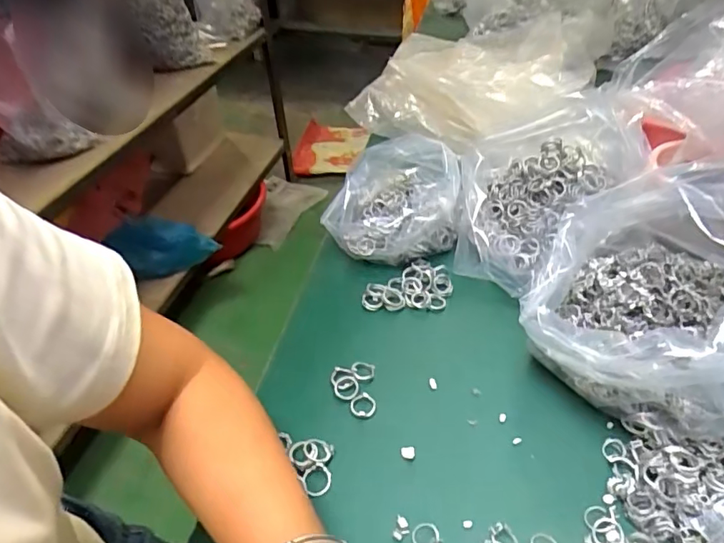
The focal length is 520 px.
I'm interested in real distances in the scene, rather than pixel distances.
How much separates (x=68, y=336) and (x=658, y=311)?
16.12 inches

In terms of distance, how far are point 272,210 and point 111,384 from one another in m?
1.477

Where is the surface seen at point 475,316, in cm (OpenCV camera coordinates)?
(11.3, 4.5, 51.1)

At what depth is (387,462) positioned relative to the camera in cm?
40.3

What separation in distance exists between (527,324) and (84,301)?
11.81 inches

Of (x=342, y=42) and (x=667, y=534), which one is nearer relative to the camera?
(x=667, y=534)

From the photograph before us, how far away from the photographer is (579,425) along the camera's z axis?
1.379 ft

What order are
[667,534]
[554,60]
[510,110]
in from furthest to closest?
1. [554,60]
2. [510,110]
3. [667,534]

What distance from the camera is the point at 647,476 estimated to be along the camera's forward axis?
367mm

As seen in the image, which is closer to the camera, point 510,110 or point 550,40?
point 510,110

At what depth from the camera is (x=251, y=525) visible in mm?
292

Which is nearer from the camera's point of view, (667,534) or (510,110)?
(667,534)

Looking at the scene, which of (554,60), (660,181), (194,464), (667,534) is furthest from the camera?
(554,60)

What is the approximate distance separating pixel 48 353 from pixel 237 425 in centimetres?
11.2

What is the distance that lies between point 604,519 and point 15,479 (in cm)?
35.1

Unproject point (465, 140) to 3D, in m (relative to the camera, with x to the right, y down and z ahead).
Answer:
(0.146, -0.183, 0.725)

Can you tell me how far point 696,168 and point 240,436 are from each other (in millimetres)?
384

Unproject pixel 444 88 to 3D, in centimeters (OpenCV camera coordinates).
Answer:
(11.2, -24.9, 70.5)

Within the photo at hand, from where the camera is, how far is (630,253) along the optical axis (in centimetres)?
44.4

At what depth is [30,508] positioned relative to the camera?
23.4cm

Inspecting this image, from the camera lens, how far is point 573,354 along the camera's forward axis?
0.371 meters

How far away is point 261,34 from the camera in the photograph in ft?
5.341

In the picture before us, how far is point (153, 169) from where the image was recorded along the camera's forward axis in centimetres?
167.6
